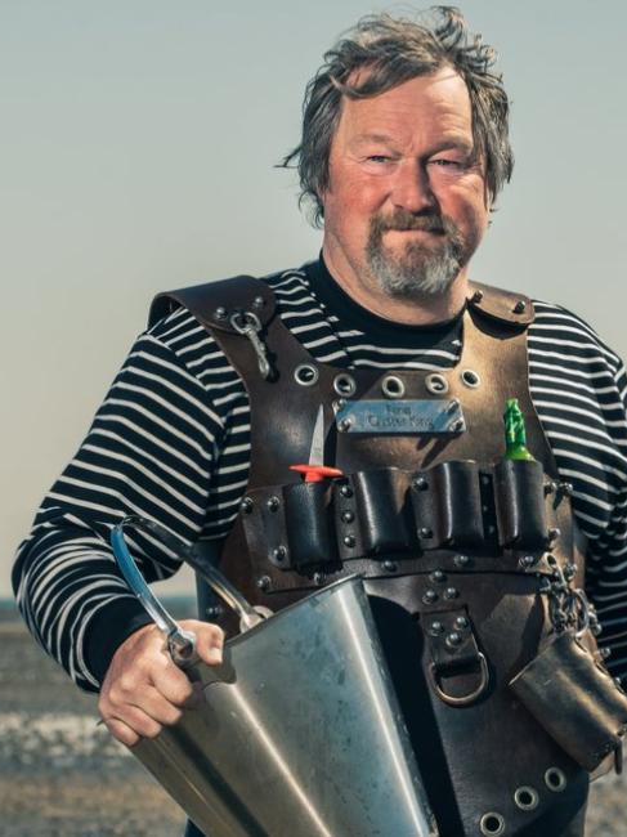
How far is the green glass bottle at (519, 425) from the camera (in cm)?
357.6
